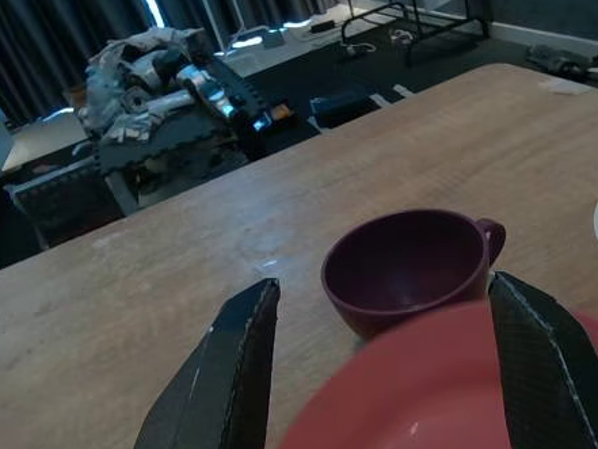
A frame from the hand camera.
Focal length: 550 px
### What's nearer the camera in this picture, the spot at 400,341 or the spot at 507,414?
The spot at 507,414

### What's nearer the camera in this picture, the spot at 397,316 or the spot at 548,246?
The spot at 397,316

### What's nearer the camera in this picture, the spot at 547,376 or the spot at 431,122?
The spot at 547,376

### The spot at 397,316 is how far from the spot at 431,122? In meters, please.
0.352 meters

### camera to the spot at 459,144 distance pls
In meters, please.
0.521 meters

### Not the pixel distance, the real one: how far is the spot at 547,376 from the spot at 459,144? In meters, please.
0.469 meters

